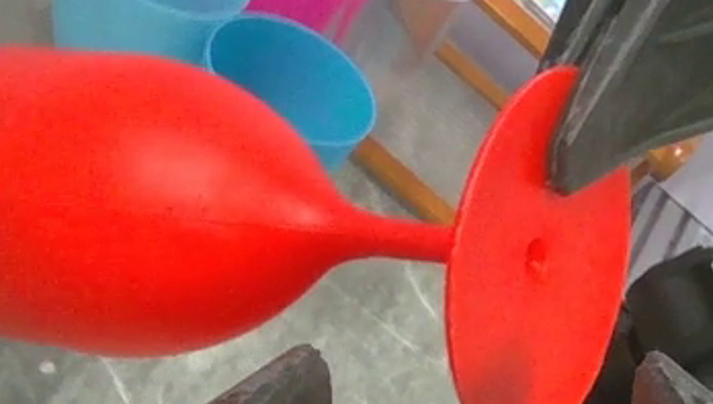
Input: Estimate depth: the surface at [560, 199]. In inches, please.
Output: 6.8 in, roughly.
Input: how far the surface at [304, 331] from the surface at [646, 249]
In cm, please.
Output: 36.7 cm
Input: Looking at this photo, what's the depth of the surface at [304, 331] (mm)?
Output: Around 556 mm.
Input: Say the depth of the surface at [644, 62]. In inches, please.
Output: I'd estimate 6.7 in.
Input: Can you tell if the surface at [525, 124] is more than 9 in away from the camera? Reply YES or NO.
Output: NO.
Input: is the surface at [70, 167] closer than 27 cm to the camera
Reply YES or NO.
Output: YES.
